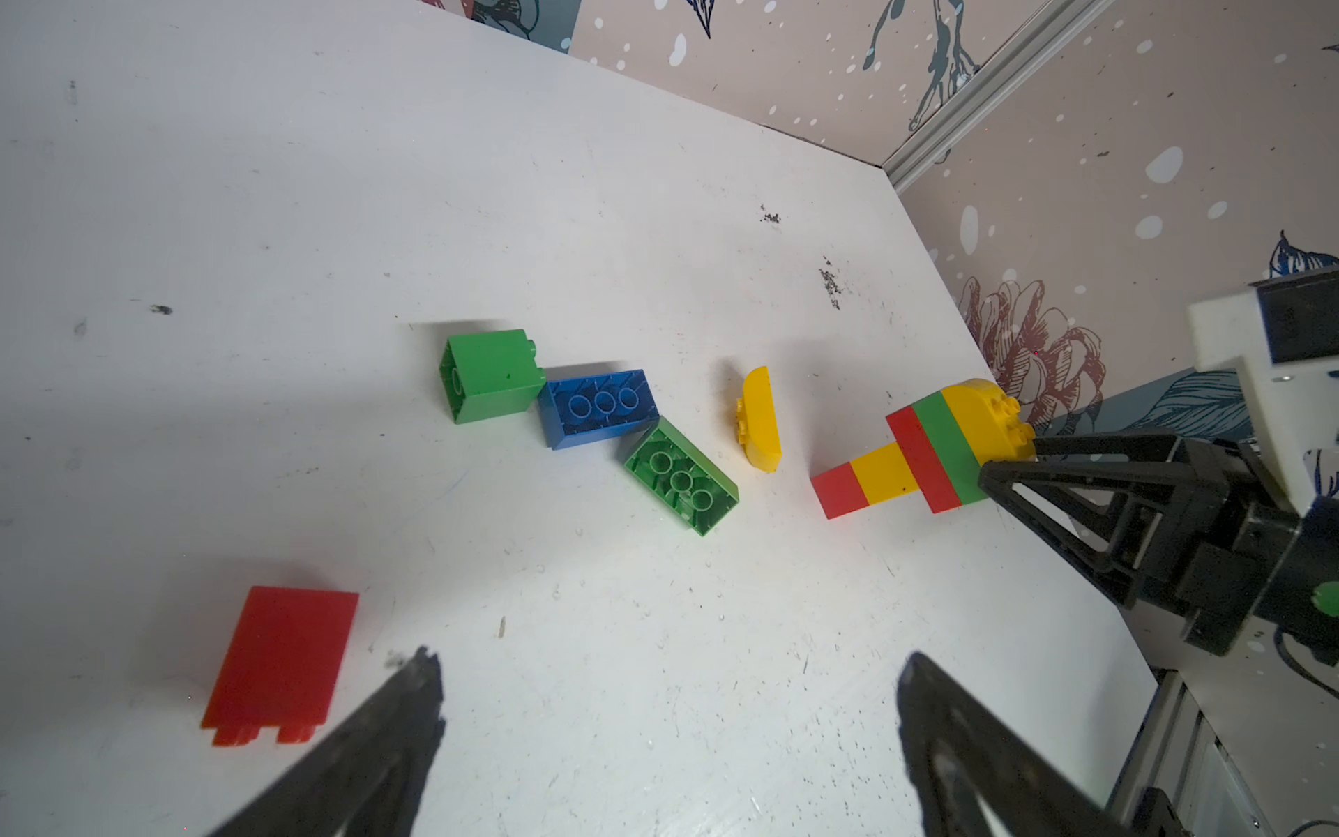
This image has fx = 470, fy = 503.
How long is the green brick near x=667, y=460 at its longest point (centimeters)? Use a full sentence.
A ruler laid along the green brick near x=667, y=460 would read about 6.4 centimeters.

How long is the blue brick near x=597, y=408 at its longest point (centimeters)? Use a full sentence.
A ruler laid along the blue brick near x=597, y=408 would read about 6.8 centimeters.

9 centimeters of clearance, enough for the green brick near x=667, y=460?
Yes

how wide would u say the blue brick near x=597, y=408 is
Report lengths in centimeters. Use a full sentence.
To fit around the blue brick near x=597, y=408, the fingers should spread 3.5 centimeters.

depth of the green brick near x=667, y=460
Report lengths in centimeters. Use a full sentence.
The camera sees the green brick near x=667, y=460 at a depth of 27.5 centimeters.

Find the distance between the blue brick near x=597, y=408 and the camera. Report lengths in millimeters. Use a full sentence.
The blue brick near x=597, y=408 is at a depth of 263 millimeters.

